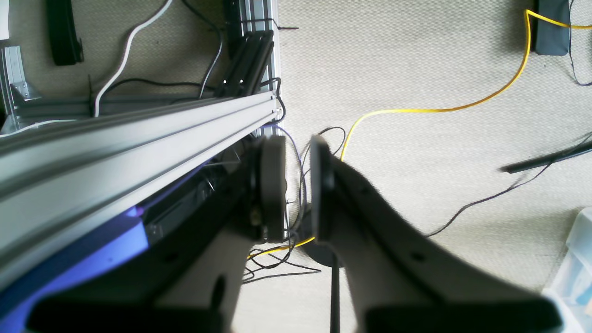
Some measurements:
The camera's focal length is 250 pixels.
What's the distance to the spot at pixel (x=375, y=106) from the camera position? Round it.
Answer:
48 centimetres
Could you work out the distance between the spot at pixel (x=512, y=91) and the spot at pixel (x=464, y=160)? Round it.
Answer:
14 centimetres
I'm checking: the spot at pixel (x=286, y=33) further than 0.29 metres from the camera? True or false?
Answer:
True
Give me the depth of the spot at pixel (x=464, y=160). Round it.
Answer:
49 centimetres
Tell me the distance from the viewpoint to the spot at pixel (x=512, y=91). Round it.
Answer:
44 centimetres
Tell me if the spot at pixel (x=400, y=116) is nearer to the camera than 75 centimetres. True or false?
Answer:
True
